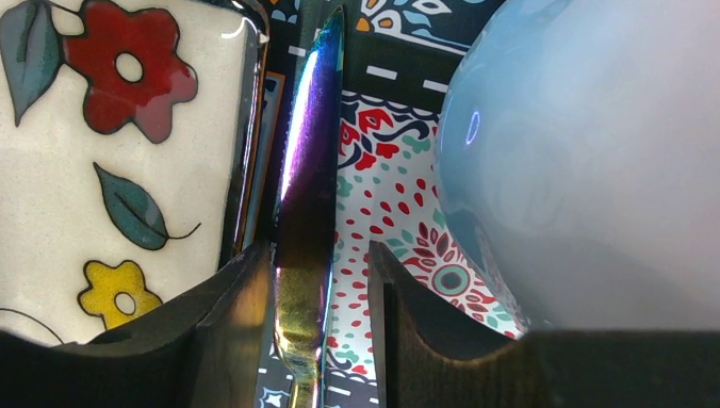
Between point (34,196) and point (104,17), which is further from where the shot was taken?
point (34,196)
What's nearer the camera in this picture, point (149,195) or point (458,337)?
point (458,337)
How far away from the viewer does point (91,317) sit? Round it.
around 16 cm
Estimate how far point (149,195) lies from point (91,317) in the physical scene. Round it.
around 6 cm
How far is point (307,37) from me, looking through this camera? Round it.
around 13 cm
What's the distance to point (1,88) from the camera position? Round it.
around 13 cm
